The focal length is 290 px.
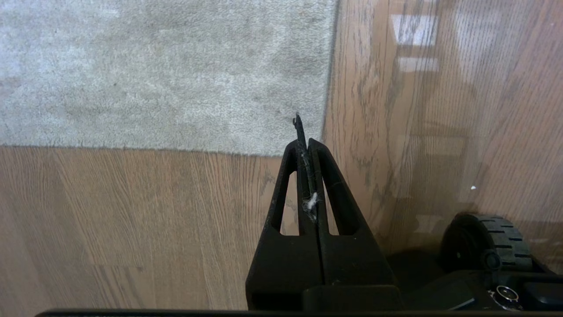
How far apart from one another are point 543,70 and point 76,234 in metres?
0.920

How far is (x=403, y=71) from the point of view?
1.440 ft

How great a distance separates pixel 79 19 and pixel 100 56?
0.054 meters

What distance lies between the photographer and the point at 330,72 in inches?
17.43

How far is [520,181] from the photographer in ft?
1.664

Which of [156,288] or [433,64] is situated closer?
[433,64]

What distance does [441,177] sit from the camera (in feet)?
1.675

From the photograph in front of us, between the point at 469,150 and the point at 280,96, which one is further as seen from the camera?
the point at 469,150

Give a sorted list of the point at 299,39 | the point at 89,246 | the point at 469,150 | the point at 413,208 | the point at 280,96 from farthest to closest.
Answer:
the point at 89,246, the point at 413,208, the point at 469,150, the point at 280,96, the point at 299,39

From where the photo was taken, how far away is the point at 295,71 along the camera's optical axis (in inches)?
16.87

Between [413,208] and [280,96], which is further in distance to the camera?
[413,208]

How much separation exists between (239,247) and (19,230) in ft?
1.618

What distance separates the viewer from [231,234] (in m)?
0.578

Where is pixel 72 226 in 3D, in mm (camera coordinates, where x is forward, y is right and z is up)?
(610, -452, -136)

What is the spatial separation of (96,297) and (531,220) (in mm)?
968

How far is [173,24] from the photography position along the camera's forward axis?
41.4cm

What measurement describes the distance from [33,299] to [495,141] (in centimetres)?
108.1

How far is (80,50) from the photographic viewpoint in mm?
438

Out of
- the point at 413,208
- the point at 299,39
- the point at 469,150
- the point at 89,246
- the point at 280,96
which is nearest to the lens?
the point at 299,39

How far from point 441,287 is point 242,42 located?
17.03 inches

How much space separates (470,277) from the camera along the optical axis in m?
0.369

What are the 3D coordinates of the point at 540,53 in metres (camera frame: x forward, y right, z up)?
(0.420, 0.385, 0.163)

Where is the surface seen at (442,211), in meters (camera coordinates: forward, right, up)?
(0.540, 0.306, -0.093)
